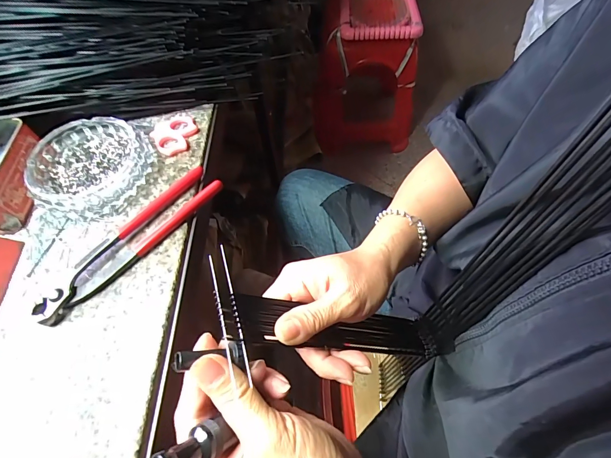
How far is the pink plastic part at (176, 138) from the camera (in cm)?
39.2
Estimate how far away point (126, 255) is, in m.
0.32
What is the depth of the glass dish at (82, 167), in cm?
35.5
